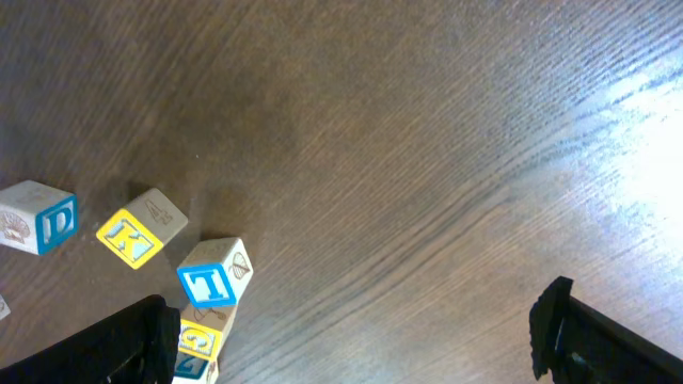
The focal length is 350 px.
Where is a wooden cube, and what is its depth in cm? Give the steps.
Pixel: (141, 228)
Endpoints: (123, 208), (161, 246)
Size in the image = √((161 - 123)² + (246 - 208)²) = 54 px
True size ≈ 2.9 cm
Distance = focal length × true size / size in the image = 350 × 2.9 / 54 = 18.8 cm
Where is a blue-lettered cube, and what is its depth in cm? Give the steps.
Pixel: (215, 271)
Endpoints: (179, 278), (252, 269)
Size in the image = √((252 - 179)² + (278 - 269)²) = 74 px
True size ≈ 4.4 cm
Distance = focal length × true size / size in the image = 350 × 4.4 / 74 = 20.8 cm
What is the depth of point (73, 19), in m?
0.183
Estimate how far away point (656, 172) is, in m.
0.184
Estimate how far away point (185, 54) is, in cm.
18.4
